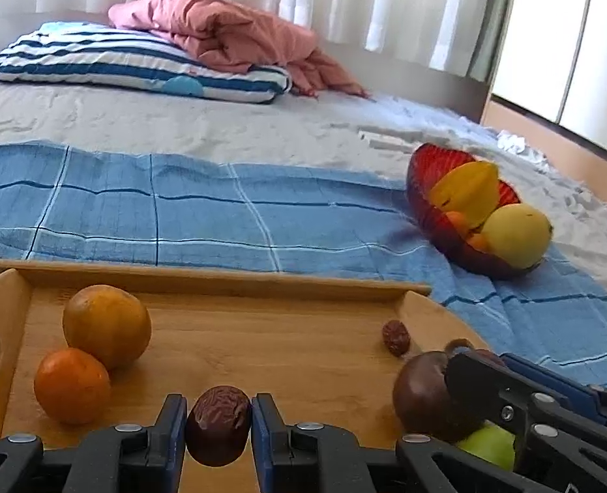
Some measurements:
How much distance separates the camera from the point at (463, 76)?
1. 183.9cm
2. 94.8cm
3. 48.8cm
1
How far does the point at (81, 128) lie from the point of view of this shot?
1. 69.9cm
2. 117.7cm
1
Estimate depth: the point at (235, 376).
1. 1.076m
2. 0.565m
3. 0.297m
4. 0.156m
3
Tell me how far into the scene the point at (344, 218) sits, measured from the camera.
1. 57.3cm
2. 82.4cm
1
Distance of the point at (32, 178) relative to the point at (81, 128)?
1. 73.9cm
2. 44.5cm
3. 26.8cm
3
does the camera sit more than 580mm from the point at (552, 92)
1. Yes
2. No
1
